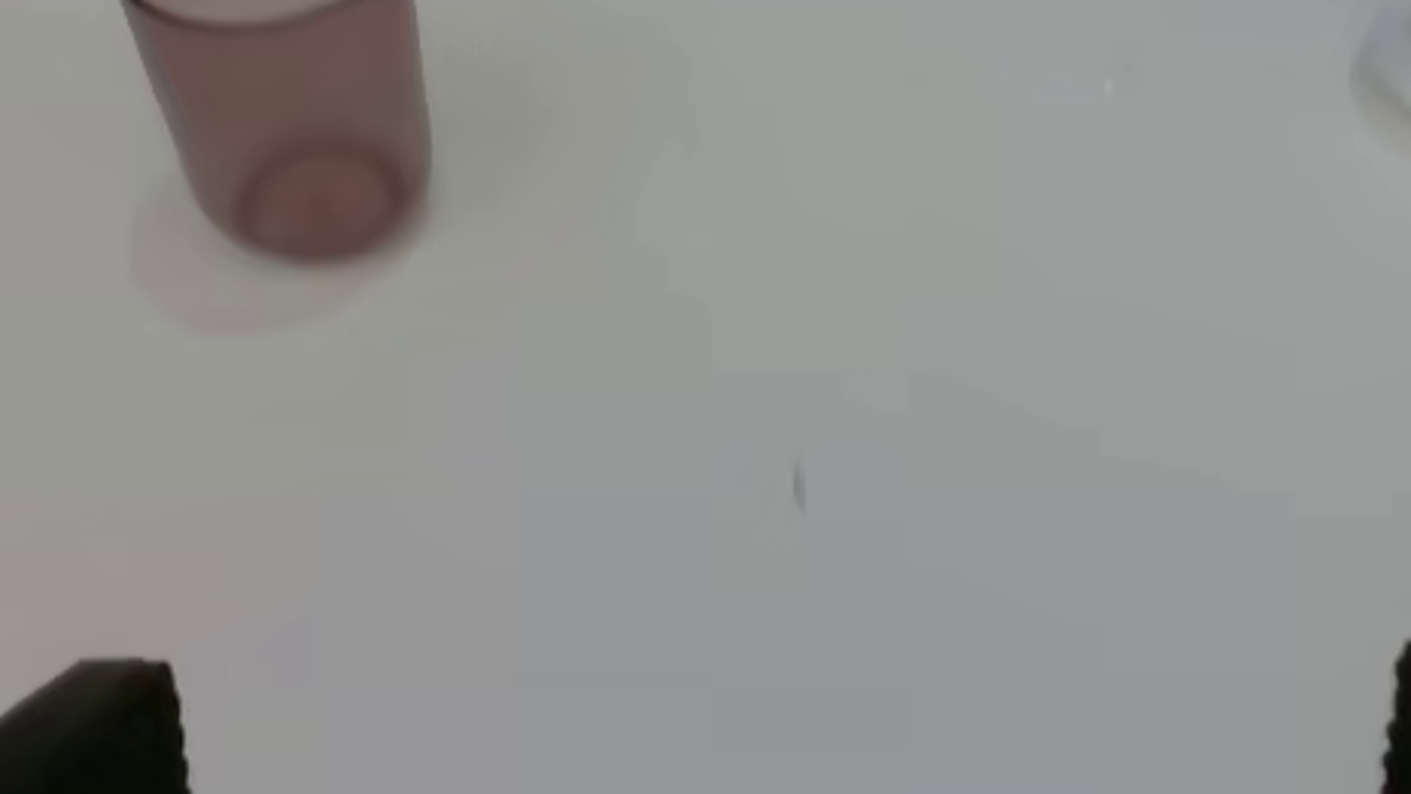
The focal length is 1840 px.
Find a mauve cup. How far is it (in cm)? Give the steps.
Pixel: (272, 47)
Edges: (144, 66), (419, 36)
Apparent size = √((419 - 144)² + (66 - 36)²) = 277 px
True size ≈ 6.3 cm
Distance from the camera = focal length · true size / apparent size = 1840 · 6.3 / 277 = 41.8 cm
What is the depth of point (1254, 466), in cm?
44.1
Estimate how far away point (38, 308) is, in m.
0.469
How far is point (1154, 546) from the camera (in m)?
0.426
